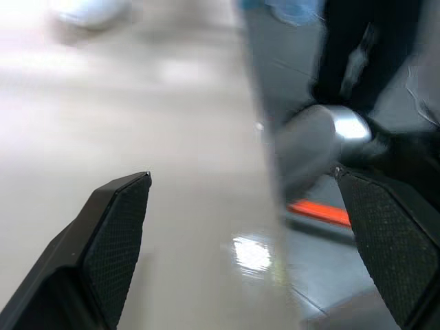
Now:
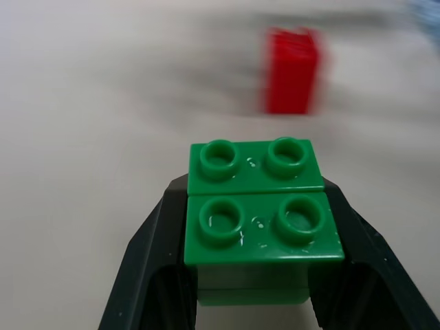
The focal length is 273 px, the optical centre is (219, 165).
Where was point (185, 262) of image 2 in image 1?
on the gripper
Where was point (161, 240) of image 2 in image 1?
on the gripper
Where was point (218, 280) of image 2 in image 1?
on the gripper
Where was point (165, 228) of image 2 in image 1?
on the gripper
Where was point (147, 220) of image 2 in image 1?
on the gripper
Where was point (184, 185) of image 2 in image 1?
on the gripper
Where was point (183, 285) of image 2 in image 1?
on the gripper
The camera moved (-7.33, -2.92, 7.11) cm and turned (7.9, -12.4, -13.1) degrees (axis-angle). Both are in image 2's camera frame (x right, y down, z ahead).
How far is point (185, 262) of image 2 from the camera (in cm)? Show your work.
Same point in image 1: it moves with the camera, so can't triangulate
Estimated depth ≈ 5.9 cm
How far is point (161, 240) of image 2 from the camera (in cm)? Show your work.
Same point in image 1: it moves with the camera, so can't triangulate
Estimated depth ≈ 6.5 cm
